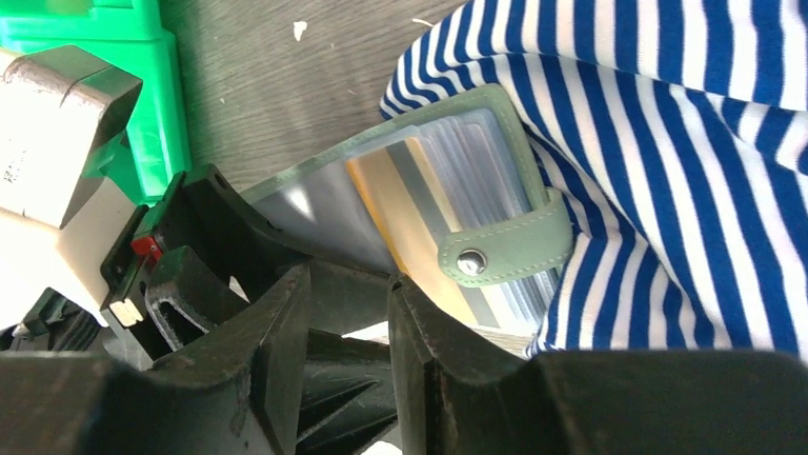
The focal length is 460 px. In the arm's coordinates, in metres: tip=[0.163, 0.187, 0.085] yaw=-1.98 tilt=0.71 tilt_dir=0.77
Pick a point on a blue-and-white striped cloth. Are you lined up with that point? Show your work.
Blue-and-white striped cloth: pixel (645, 59)
Spot straight below the gripper: (424, 215)
Offset right in the image ≈ 0.056 m
Offset up in the image ≈ 0.069 m
Image right, in the arm's axes = (cos(yaw), sin(yaw)) = (cos(-1.98), sin(-1.98)) = (-0.398, -0.917)
Image up, in the arm's axes = (-sin(yaw), cos(yaw)) = (0.917, -0.398)
Move = offset right * image right + offset up * image up = 0.056 * (-0.398, -0.917) + 0.069 * (0.917, -0.398) = (0.041, -0.079) m
New position = tip + move = (0.163, 0.187) + (0.041, -0.079) = (0.204, 0.108) m
Length of the move = sqrt(0.041^2 + (-0.079)^2) = 0.089 m
Lined up (within 0.02 m)? 0.089 >= 0.02, so no
